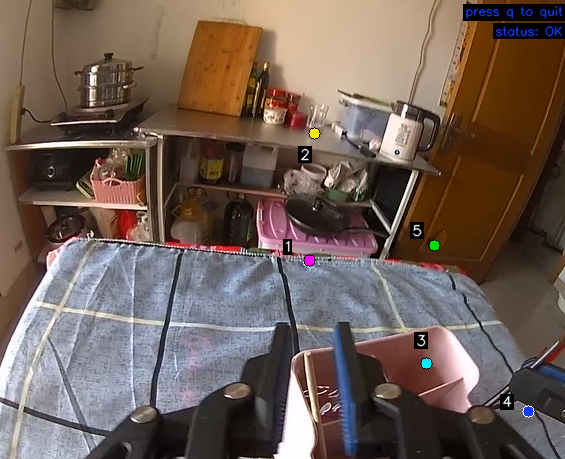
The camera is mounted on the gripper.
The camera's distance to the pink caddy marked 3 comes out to 235 millimeters.
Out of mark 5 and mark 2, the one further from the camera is mark 5.
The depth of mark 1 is 514 millimeters.
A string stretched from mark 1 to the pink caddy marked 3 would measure 298 millimeters.
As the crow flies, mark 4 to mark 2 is 1249 millimeters.
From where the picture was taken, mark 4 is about 274 millimeters away.
